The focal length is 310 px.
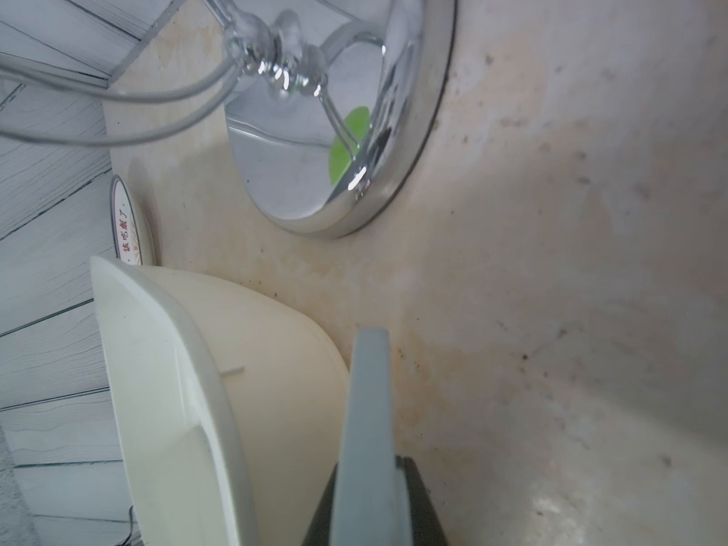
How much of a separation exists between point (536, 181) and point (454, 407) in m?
0.09

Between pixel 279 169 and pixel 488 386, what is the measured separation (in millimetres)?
138

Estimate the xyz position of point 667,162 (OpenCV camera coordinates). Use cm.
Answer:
(7.6, -2.6, 7.5)

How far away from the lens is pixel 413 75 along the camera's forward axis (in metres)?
0.11

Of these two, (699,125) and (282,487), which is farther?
(282,487)

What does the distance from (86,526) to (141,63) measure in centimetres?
86.7

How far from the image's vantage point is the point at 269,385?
118 mm

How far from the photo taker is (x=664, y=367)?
0.256 feet

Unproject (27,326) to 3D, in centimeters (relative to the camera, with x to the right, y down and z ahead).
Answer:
(-63.7, 9.6, 59.7)

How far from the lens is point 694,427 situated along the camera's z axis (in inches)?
2.94

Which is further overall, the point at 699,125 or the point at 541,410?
the point at 541,410

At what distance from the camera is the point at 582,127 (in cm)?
8.7

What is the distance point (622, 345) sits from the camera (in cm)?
8.4

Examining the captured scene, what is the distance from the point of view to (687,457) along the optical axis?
0.250ft

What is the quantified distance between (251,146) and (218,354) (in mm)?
114

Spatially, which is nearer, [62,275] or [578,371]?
[578,371]

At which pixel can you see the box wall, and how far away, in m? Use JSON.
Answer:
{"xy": [154, 353], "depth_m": 0.356}

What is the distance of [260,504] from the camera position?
9.9cm
